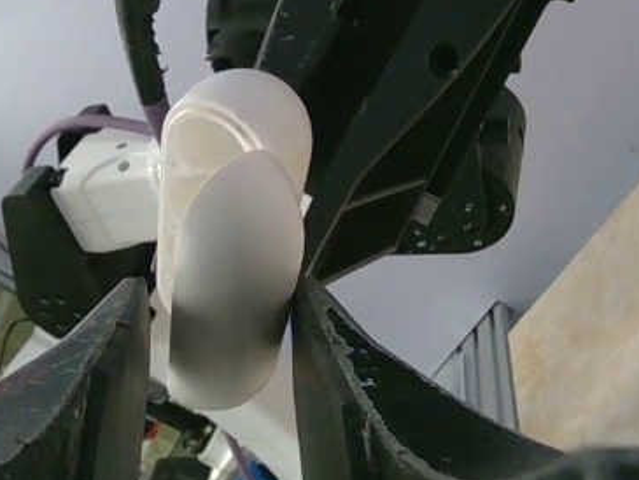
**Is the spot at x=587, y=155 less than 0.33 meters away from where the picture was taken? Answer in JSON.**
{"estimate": false}

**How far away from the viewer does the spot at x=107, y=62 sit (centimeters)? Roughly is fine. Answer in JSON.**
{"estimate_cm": 77}

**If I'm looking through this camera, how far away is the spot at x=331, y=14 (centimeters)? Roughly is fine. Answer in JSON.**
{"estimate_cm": 19}

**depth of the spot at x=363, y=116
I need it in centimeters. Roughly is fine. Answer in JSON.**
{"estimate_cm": 19}

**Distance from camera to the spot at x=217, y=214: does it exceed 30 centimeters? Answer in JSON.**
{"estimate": false}

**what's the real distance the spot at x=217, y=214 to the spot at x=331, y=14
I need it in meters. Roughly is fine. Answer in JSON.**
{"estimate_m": 0.10}

